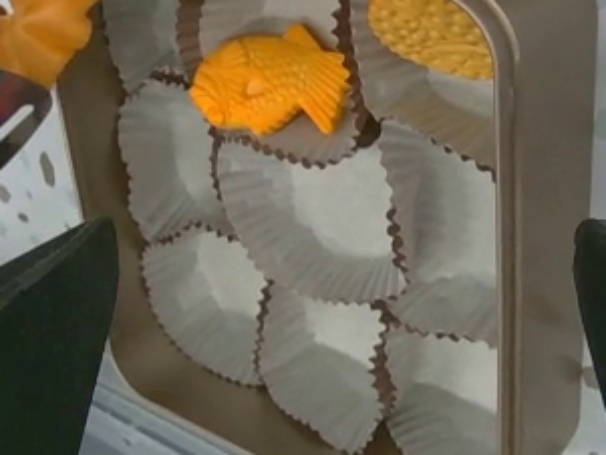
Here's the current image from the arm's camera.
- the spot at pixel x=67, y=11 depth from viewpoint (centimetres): 23.9
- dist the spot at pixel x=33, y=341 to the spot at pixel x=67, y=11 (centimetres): 15.3
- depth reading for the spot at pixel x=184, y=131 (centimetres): 32.1
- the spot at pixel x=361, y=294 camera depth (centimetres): 28.7
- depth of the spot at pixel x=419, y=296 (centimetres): 27.8
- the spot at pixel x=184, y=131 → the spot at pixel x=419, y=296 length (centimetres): 11.6
